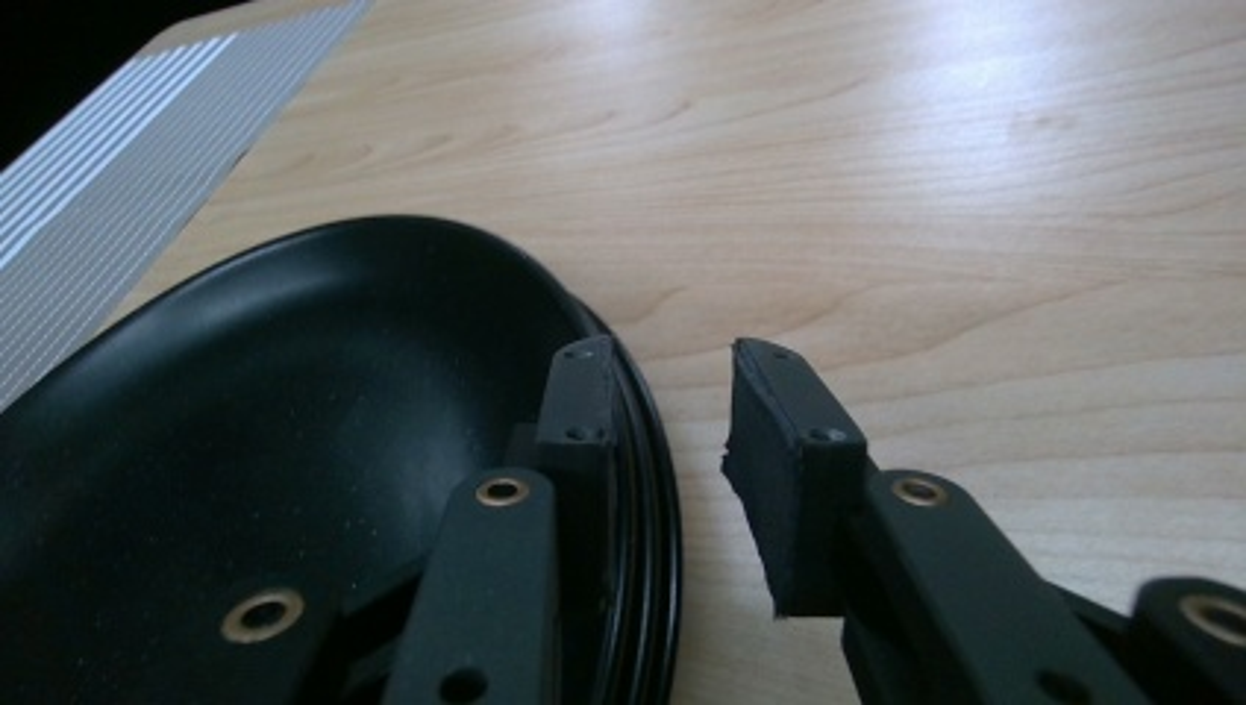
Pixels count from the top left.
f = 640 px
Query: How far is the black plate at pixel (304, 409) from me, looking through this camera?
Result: The depth is 19.0 centimetres.
